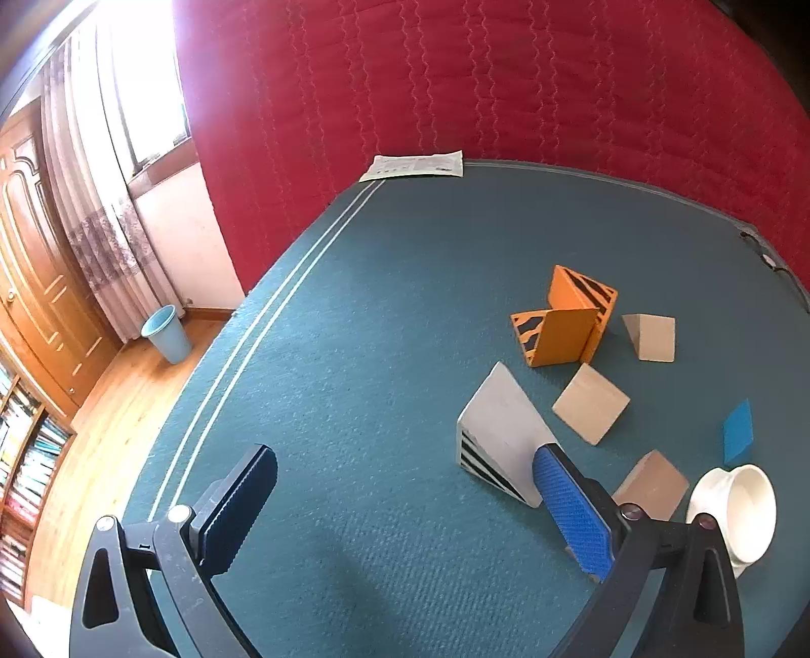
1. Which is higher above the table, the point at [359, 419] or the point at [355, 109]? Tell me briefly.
It's the point at [355, 109].
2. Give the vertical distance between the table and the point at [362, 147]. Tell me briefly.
Its height is 0.033 m.
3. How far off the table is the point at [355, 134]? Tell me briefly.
It's 0.059 m up.
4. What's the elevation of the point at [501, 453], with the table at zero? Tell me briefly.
It's 0.026 m up.
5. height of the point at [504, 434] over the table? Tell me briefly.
Its height is 0.029 m.
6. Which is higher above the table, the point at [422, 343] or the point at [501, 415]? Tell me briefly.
The point at [501, 415] is higher.
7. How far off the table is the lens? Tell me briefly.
It's 0.130 m up.
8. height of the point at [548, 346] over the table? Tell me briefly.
Its height is 0.017 m.
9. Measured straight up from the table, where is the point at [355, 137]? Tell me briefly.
Its height is 0.053 m.
